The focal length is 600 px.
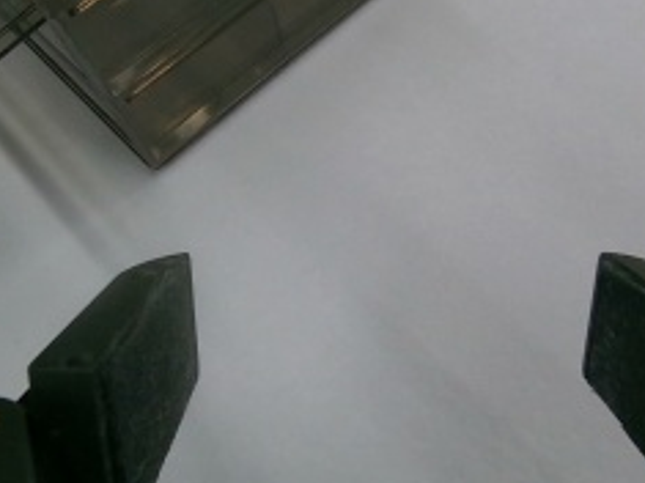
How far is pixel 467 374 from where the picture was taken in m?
0.166

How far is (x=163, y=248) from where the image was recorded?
198 mm

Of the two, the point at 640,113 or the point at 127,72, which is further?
the point at 640,113

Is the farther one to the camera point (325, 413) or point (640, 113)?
point (640, 113)

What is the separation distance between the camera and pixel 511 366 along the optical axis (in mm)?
165

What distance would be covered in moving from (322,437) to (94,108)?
144 millimetres

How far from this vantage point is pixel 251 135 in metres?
0.213

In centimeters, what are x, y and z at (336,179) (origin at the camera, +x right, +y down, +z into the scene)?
(0.5, -2.0, 20.0)

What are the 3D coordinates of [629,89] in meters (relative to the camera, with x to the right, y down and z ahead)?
(0.104, -0.052, 0.199)

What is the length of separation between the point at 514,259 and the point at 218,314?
0.092 meters

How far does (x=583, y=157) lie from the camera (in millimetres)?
191

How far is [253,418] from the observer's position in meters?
0.170

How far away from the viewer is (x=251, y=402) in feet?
0.564

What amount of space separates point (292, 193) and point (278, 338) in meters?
0.050

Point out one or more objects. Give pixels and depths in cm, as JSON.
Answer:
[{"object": "box", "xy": [105, 26], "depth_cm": 15.9}]

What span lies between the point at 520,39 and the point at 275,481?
0.170 m

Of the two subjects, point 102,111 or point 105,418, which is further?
point 102,111

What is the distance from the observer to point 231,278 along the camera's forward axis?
0.190m
